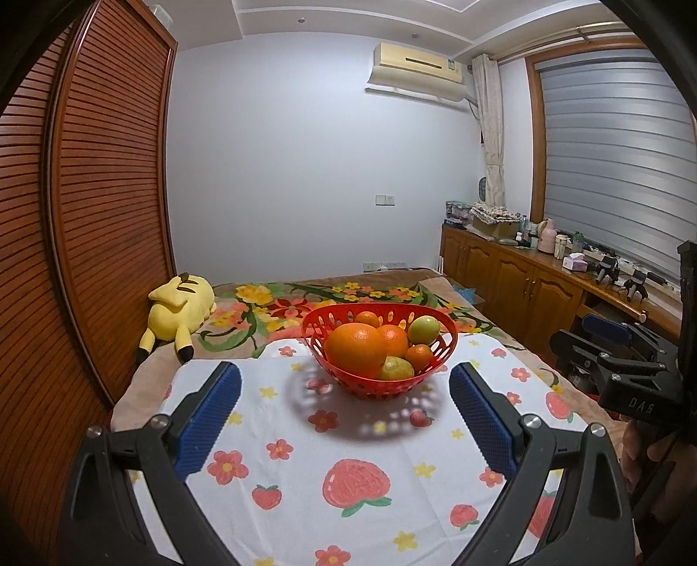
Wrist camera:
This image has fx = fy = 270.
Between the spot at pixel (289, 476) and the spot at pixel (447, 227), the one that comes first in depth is the spot at pixel (289, 476).
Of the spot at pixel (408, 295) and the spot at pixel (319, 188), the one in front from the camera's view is the spot at pixel (408, 295).
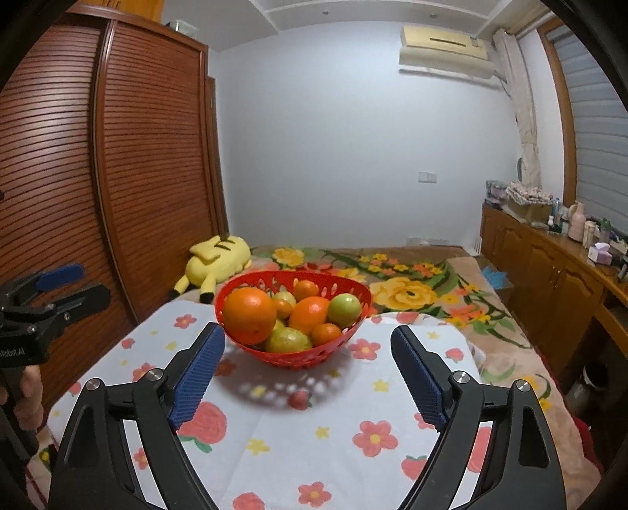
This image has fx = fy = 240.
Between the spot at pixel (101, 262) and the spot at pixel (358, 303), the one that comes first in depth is the spot at pixel (358, 303).
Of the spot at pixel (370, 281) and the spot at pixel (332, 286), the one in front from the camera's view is the spot at pixel (332, 286).
